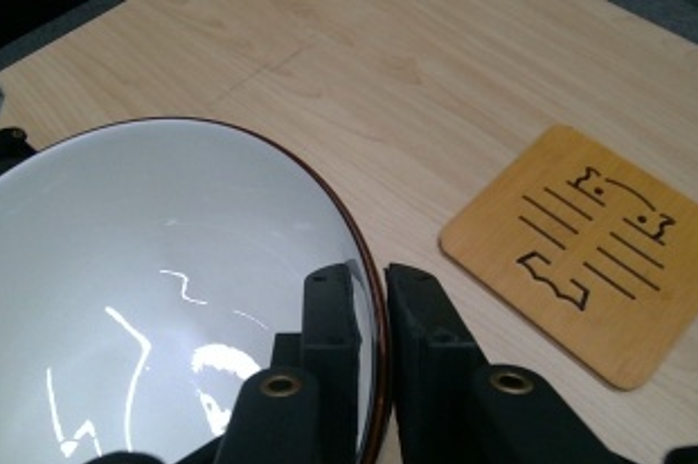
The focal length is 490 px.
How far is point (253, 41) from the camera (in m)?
0.40
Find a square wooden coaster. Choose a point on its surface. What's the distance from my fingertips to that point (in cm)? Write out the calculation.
Where the fingertips would meet: pixel (366, 298), depth ~ 11.2 cm
Square wooden coaster: pixel (595, 248), depth ~ 30.1 cm
Ahead = object depth - fingertip depth = 30.1 - 11.2 = 18.9 cm
Right of the fingertips ~ 15.6 cm
Down from the fingertips ~ -1.9 cm
Total distance = sqrt(ahead**2 + right**2 + down**2) = sqrt(18.9**2 + 15.6**2 + (-1.9)**2) = 24.6 cm
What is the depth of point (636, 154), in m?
0.34
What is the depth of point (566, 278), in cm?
29.3
